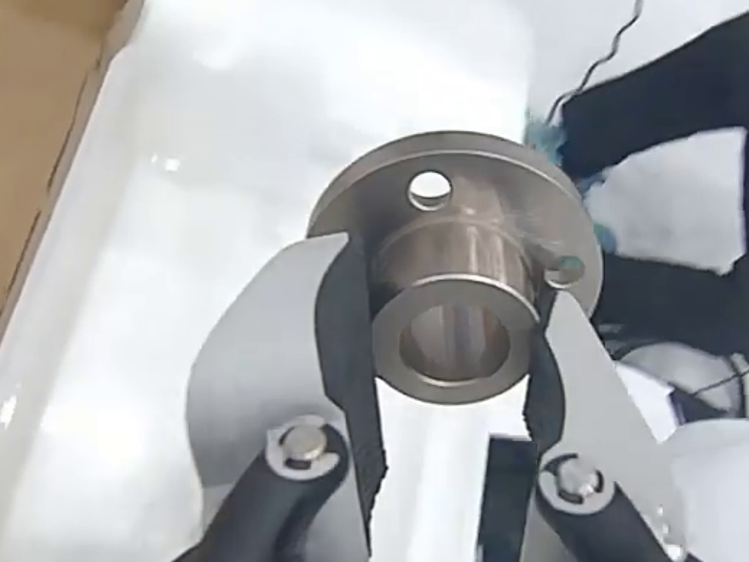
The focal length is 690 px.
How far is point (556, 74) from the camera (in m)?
1.616
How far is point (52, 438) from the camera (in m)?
0.360
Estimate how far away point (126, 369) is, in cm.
38.5
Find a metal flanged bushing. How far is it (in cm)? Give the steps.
Position in the image: (470, 231)
Endpoints: (371, 304), (579, 202)
Span in pixels = √((579 − 371)² + (304 − 202)²) = 232 px
Real span ≈ 4.2 cm
Distance from the camera = focal length × real span / span in pixels = 690 × 4.2 / 232 = 12.5 cm
